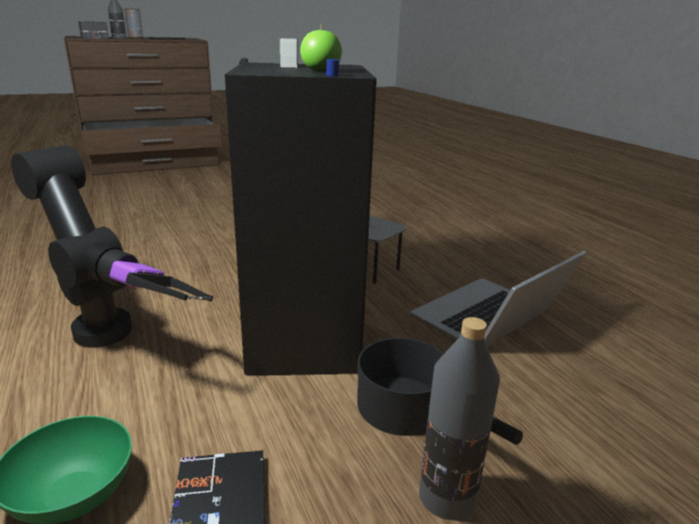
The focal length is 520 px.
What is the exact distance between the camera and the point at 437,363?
712 millimetres

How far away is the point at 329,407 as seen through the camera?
97.8 centimetres

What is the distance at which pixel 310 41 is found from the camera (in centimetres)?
87.3

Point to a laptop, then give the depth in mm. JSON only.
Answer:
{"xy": [490, 299], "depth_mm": 1357}

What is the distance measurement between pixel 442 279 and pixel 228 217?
32.79 inches

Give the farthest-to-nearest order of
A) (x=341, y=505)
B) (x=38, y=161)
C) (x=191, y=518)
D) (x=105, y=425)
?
(x=38, y=161), (x=105, y=425), (x=341, y=505), (x=191, y=518)

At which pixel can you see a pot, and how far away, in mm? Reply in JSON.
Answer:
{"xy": [406, 375], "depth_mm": 1058}

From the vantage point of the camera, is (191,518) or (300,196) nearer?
(191,518)

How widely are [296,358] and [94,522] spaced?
1.430ft

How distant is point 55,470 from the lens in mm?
812

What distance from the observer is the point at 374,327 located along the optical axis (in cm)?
123.6

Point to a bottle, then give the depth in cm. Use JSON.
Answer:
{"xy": [459, 424], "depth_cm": 69.0}

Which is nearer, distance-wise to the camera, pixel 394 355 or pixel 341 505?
pixel 341 505

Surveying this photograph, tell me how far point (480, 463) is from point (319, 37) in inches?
28.04

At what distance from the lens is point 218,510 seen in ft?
2.45

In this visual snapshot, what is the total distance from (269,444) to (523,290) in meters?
0.59

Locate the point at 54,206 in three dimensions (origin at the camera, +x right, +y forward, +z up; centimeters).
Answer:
(-57.9, 102.1, 10.9)

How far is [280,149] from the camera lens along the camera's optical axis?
86.6 cm

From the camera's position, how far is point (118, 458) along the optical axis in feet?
2.68

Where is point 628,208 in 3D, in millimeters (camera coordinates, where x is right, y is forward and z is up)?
(1143, 2128, 220)

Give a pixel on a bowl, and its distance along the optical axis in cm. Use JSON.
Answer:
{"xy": [64, 469], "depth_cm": 81.7}
